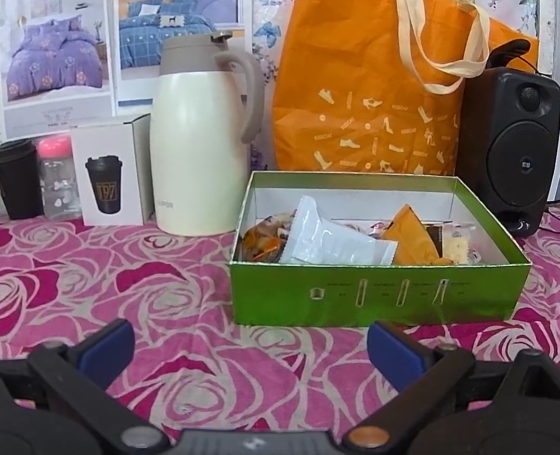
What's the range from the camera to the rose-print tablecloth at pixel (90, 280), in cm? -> 37.9 centimetres or so.
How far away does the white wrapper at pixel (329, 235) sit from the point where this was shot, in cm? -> I'd say 32.9 centimetres.
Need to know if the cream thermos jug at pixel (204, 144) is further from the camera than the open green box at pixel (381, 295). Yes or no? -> Yes
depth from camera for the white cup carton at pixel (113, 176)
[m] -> Its depth is about 0.489 metres.
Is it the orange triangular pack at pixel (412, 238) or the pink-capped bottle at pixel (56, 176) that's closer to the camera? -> That's the orange triangular pack.
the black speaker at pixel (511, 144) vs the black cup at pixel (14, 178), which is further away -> The black cup is farther.
